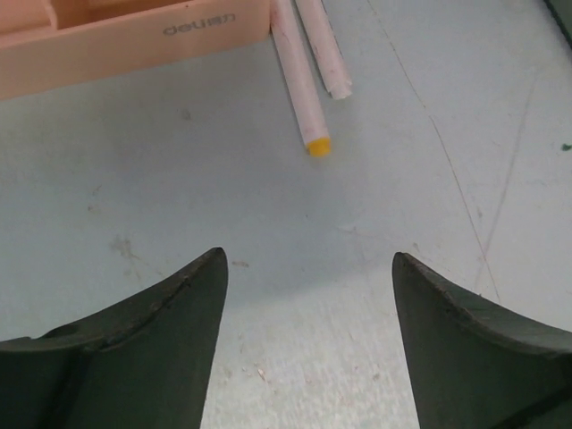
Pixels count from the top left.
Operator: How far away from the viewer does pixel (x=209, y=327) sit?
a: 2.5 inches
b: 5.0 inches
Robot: b
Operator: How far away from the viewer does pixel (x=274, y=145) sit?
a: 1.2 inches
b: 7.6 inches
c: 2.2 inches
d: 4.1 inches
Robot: b
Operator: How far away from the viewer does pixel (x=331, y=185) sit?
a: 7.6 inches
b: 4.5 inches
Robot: a
